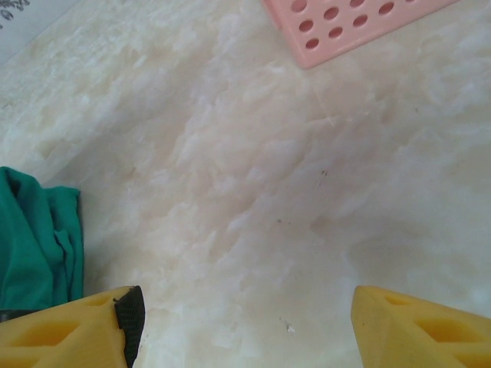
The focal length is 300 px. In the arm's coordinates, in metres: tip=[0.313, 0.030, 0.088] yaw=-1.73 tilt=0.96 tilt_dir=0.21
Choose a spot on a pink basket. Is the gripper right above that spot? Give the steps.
Pink basket: pixel (321, 30)
Going straight down, the gripper lands at: (313, 308)
Gap right in the picture: about 0.028 m
Gap up in the picture: about 0.151 m
Picture right, in the arm's axes = (cos(yaw), sin(yaw)) = (cos(-1.73), sin(-1.73)) = (-0.159, -0.987)
Picture up, in the arm's axes = (-sin(yaw), cos(yaw)) = (0.987, -0.159)
Move = gap right * picture right + gap up * picture up = 0.028 * (-0.159, -0.987) + 0.151 * (0.987, -0.159) = (0.145, -0.052) m
New position = tip + move = (0.313, 0.030) + (0.145, -0.052) = (0.458, -0.022) m
Length of the move = sqrt(0.145^2 + (-0.052)^2) = 0.154 m
Lined up (within 0.02 m)? 0.154 >= 0.02, so no
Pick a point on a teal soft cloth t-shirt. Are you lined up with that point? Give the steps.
Teal soft cloth t-shirt: pixel (41, 243)
Going straight down, the gripper lands at: (313, 308)
Gap right in the picture: about -0.195 m
Gap up in the picture: about 0.048 m
Picture right, in the arm's axes = (cos(yaw), sin(yaw)) = (cos(-1.73), sin(-1.73)) = (-0.159, -0.987)
Picture up, in the arm's axes = (-sin(yaw), cos(yaw)) = (0.987, -0.159)
Move = gap right * picture right + gap up * picture up = -0.195 * (-0.159, -0.987) + 0.048 * (0.987, -0.159) = (0.078, 0.185) m
New position = tip + move = (0.313, 0.030) + (0.078, 0.185) = (0.391, 0.215) m
Length of the move = sqrt(0.078^2 + 0.185^2) = 0.201 m
Lined up (within 0.02 m)? 0.201 >= 0.02, so no
